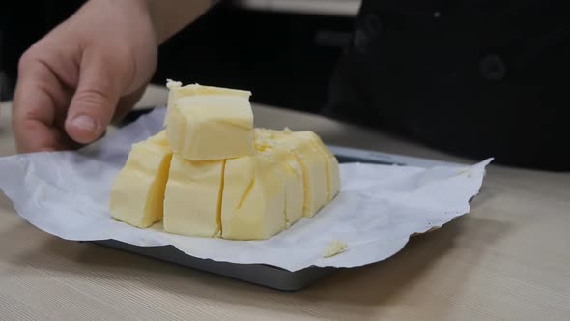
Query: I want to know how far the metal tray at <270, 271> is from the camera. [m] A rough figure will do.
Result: 0.59 meters
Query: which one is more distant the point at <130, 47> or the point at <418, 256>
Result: the point at <130, 47>
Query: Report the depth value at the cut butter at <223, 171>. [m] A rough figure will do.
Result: 0.64 meters
